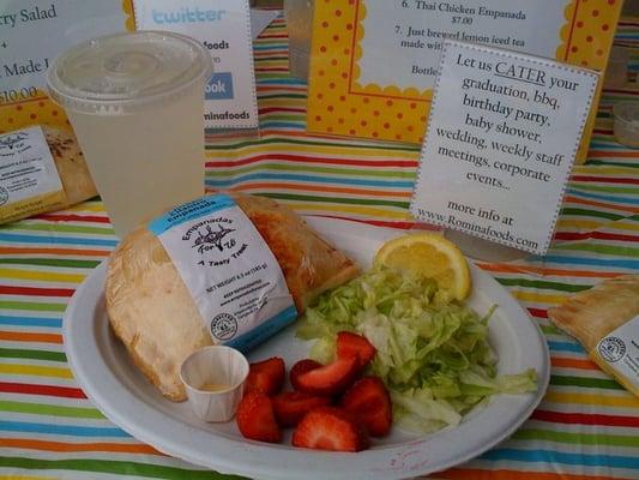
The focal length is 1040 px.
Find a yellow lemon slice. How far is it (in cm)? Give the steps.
Location: (428, 261)
Edge pixels: (384, 244), (469, 276)
Apparent span = √((469 − 384)² + (276 − 244)²) = 91 px
True span ≈ 5.3 cm
Distance = focal length × true span ÷ apparent span = 1040 × 5.3 ÷ 91 = 60.6 cm
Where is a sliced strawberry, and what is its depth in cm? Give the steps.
Location: (330, 431)
Edge pixels: (296, 427), (367, 436)
Apparent span = √((367 − 296)² + (436 − 427)²) = 72 px
True span ≈ 3.5 cm
Distance = focal length × true span ÷ apparent span = 1040 × 3.5 ÷ 72 = 50.6 cm
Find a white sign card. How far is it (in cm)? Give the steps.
Location: (501, 144)
Edge pixels: (477, 235), (523, 55)
Apparent span = √((523 − 477)² + (235 − 55)²) = 186 px
True span ≈ 11.2 cm
Distance = focal length × true span ÷ apparent span = 1040 × 11.2 ÷ 186 = 62.6 cm
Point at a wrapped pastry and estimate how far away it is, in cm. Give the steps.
Location: (213, 281)
Edge pixels: (110, 322), (324, 240)
Apparent span = √((324 − 110)² + (322 − 240)²) = 229 px
True span ≈ 12.7 cm
Distance = focal length × true span ÷ apparent span = 1040 × 12.7 ÷ 229 = 57.7 cm
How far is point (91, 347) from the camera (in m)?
0.56
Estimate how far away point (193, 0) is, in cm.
72.2
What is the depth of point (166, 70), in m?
0.63
